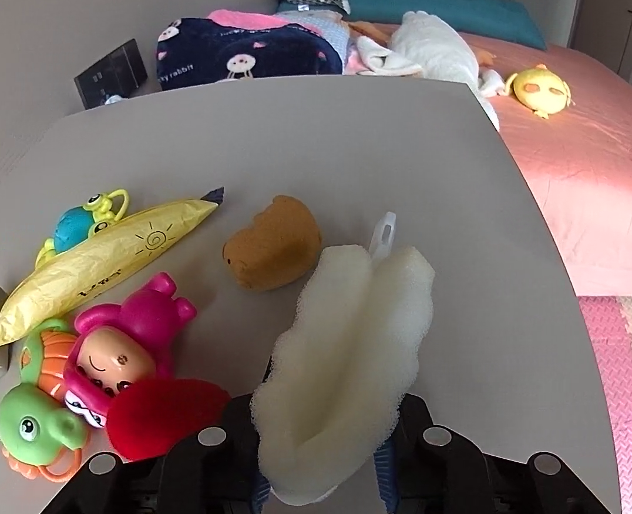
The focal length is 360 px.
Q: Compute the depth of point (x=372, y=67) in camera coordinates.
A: Approximately 0.864 m.
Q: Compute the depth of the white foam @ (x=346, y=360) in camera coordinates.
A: Approximately 0.089 m.
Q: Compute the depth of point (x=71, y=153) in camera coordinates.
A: Approximately 0.294 m.
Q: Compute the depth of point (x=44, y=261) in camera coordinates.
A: Approximately 0.169 m.
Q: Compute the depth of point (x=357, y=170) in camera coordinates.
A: Approximately 0.227 m.
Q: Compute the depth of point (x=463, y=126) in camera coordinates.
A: Approximately 0.266 m.
